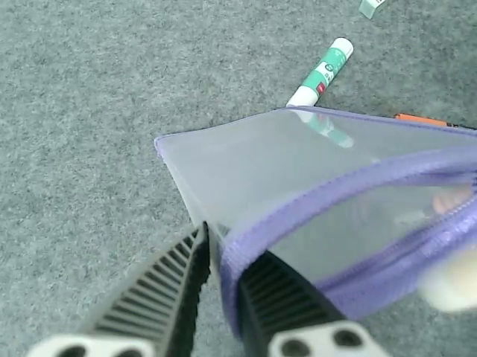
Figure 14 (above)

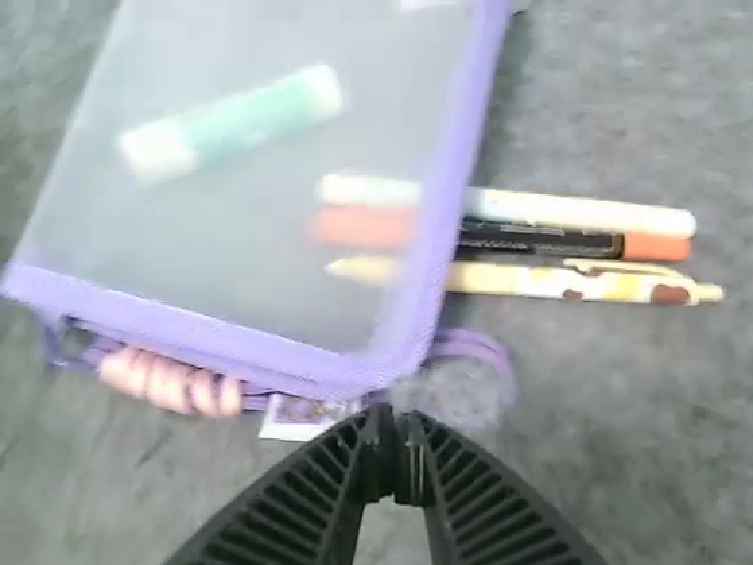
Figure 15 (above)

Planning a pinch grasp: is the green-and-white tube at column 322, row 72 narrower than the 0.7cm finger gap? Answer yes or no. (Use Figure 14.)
No
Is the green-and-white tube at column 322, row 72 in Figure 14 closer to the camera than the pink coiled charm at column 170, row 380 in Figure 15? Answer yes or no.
No
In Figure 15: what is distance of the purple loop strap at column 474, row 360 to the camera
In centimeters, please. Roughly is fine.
22cm
